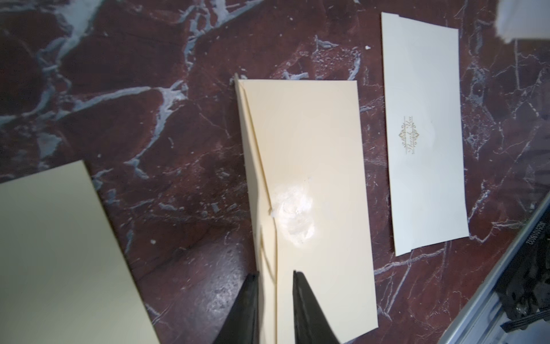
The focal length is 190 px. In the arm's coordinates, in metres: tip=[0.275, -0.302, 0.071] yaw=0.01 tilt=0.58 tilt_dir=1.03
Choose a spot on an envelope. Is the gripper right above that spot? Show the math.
Envelope: at (300, 124)
Going straight down, the gripper lands at: (250, 242)
Offset right in the picture: about 0.042 m
Offset up in the picture: about 0.088 m
Picture right, in the arm's axes = (cos(yaw), sin(yaw)) = (cos(0.01), sin(0.01)) = (1.000, 0.010)
Picture up, in the arm's axes = (-sin(yaw), cos(yaw)) = (-0.010, 1.000)
Move = offset right * picture right + offset up * picture up = 0.042 * (1.000, 0.010) + 0.088 * (-0.010, 1.000) = (0.041, 0.088) m
Goal = tip + move = (0.275, -0.302) + (0.041, 0.088) = (0.316, -0.214) m
Distance to move = sqrt(0.041^2 + 0.088^2) = 0.097 m
Lined up (within 0.02 m)? 0.097 >= 0.02, so no
